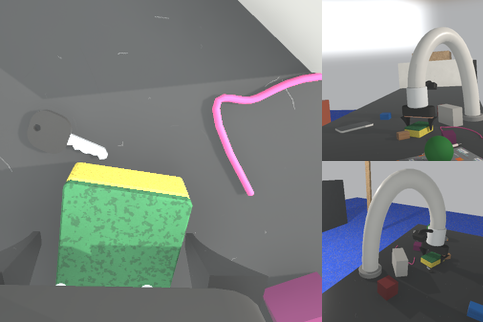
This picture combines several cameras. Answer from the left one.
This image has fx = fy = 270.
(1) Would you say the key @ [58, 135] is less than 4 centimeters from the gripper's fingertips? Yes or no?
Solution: no
